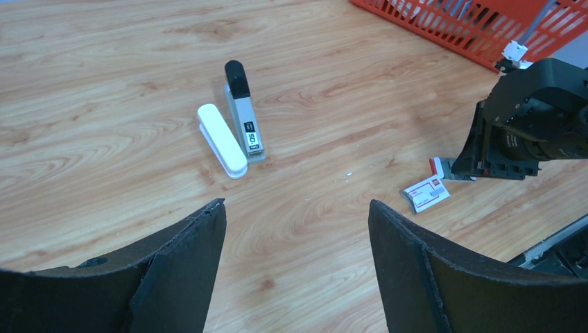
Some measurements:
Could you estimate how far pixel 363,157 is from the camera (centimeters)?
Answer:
47.4
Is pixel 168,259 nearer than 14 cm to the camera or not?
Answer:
Yes
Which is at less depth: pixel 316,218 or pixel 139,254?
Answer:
pixel 139,254
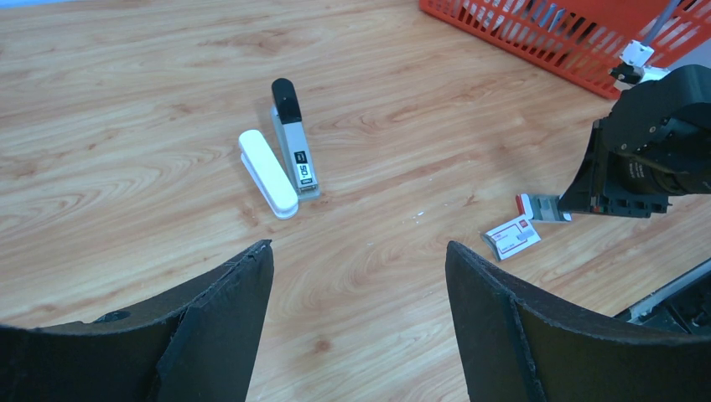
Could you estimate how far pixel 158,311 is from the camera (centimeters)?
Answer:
7.7
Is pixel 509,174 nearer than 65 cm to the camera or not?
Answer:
Yes
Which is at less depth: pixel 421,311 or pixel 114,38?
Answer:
pixel 421,311
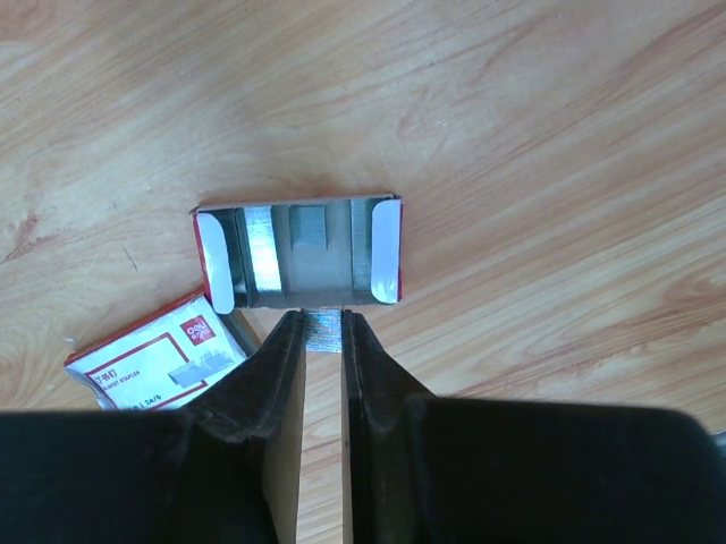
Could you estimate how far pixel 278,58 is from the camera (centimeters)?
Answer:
15.0
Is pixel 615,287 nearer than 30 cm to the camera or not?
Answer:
Yes
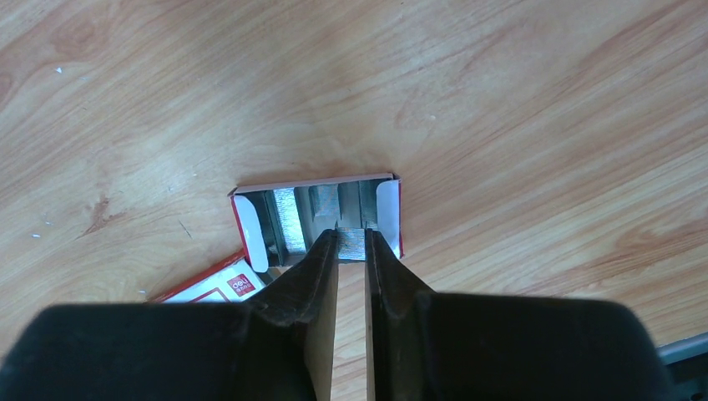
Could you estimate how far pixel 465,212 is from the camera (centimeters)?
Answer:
16.0
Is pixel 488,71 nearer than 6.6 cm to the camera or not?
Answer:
No
